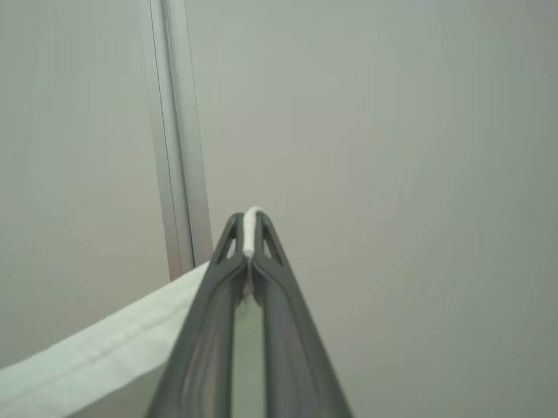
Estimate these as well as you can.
Q: What's the range from the camera to pixel x=347, y=191?
A: 417 mm
Q: Please tell me the depth of pixel x=181, y=267 as seen from the camera.
A: 443 mm
Q: How much distance separates the camera from pixel x=448, y=299?
A: 417 mm
Q: Is it more than 290 mm from the camera to pixel x=75, y=18?
A: yes
Q: What is the depth value of pixel x=63, y=298?
A: 424 mm
Q: What's the camera depth reading for pixel x=342, y=202?
A: 417 mm
Q: how far apart pixel x=347, y=191 and pixel x=342, y=202
A: 18 mm
